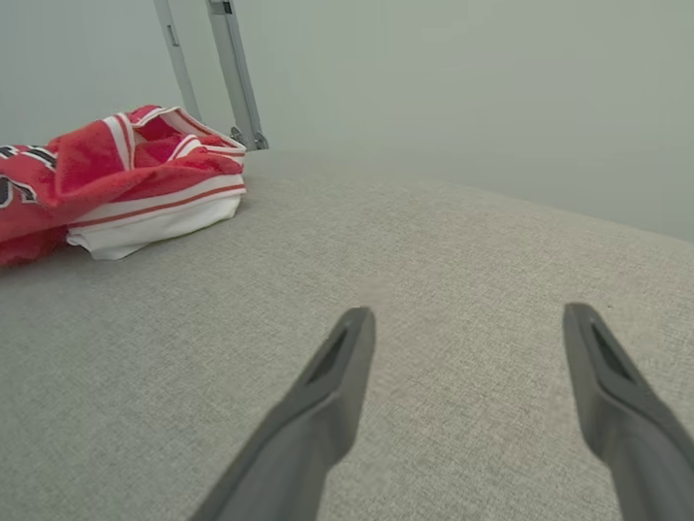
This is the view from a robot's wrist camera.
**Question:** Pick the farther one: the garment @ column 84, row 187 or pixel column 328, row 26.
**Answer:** pixel column 328, row 26

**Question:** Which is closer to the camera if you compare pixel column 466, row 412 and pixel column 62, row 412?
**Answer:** pixel column 466, row 412

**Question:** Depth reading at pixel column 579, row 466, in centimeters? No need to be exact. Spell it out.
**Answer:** eighteen centimetres

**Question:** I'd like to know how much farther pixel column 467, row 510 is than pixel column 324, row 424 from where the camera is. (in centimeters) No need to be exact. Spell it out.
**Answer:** ten centimetres

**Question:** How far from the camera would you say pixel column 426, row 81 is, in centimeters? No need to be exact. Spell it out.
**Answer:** eighty centimetres

